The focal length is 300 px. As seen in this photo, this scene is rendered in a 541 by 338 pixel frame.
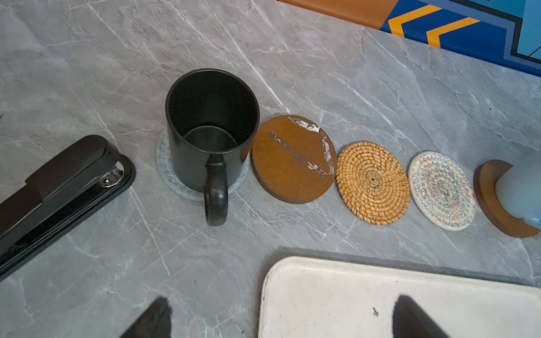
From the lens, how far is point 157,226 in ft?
1.016

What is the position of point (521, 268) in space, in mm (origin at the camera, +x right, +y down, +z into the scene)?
(338, 124, 390)

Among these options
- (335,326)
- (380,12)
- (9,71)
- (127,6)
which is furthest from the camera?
(380,12)

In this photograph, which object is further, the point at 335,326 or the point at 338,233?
the point at 338,233

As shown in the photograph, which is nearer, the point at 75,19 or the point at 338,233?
the point at 338,233

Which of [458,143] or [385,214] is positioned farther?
[458,143]

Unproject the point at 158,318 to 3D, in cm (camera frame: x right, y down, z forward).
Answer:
(-3.2, 4.0, 9.0)

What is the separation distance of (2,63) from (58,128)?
10.2 centimetres

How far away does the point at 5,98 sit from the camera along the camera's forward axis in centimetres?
32.3

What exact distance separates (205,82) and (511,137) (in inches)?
20.41

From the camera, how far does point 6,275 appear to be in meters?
0.268

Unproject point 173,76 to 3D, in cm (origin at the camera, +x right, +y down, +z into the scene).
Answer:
(-12.4, -11.2, 37.9)

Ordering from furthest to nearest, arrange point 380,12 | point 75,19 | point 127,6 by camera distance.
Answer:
point 380,12, point 127,6, point 75,19

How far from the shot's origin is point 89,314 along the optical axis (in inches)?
10.73

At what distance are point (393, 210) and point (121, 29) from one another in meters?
0.416

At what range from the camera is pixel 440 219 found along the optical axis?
0.379 meters

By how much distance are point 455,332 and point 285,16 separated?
0.463m

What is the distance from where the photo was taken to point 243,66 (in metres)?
0.410

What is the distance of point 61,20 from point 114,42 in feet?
0.220

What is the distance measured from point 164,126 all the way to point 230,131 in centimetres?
7.8

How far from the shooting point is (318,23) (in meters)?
0.480

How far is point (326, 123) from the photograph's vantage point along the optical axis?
40.6 centimetres

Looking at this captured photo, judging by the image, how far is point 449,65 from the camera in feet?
1.706
